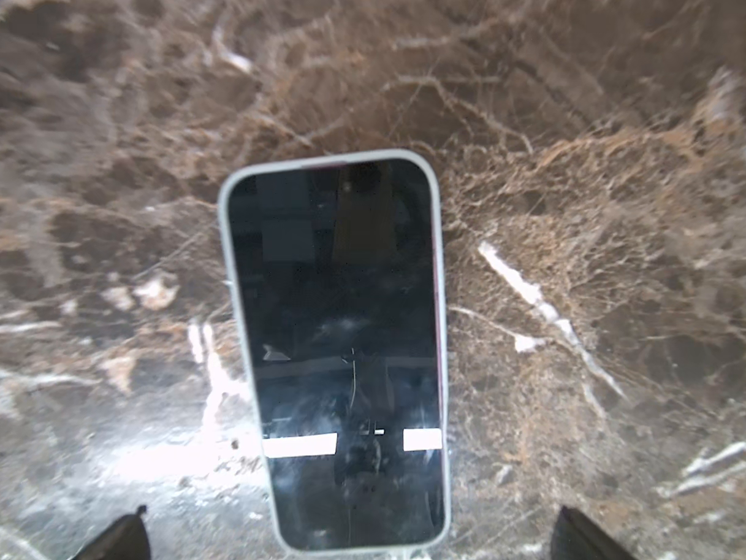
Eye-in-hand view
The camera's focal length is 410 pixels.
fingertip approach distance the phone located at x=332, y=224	7.5 cm.
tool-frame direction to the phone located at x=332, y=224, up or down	Up.
